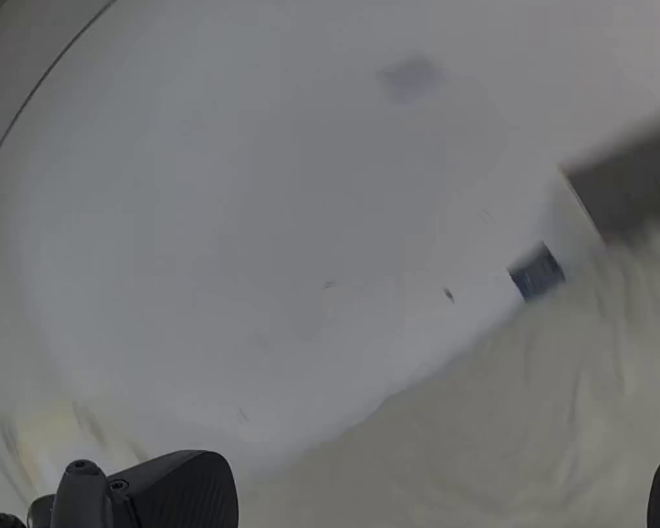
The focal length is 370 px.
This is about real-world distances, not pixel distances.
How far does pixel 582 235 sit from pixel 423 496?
1.090 m

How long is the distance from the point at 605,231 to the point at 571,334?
56.7cm

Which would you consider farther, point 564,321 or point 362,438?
point 362,438

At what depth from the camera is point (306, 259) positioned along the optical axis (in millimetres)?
1368

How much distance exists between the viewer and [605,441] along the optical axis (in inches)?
12.92

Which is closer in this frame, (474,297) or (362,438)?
(362,438)

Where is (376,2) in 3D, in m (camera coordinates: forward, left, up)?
(1.333, -0.116, 1.113)

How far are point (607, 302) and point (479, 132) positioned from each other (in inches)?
33.63

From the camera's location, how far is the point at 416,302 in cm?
126.9

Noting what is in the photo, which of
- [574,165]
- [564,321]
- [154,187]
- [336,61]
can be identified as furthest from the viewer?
[154,187]

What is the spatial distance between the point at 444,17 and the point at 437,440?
1528 mm

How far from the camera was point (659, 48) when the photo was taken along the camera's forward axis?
1.014 m

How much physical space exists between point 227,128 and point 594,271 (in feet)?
4.695

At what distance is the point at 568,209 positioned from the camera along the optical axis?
3.729 ft

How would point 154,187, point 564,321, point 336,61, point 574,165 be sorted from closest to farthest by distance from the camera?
1. point 564,321
2. point 574,165
3. point 336,61
4. point 154,187

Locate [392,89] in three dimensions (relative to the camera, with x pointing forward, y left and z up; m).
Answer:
(1.305, -0.205, 0.666)

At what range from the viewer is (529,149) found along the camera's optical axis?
1176mm

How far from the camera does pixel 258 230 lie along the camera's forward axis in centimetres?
141.6

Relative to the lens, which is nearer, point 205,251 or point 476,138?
point 476,138

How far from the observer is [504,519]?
362mm

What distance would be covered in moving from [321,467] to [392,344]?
0.506 metres

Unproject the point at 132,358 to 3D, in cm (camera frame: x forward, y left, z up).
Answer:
(157.2, 94.2, -41.0)

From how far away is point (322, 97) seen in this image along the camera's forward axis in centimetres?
137.0
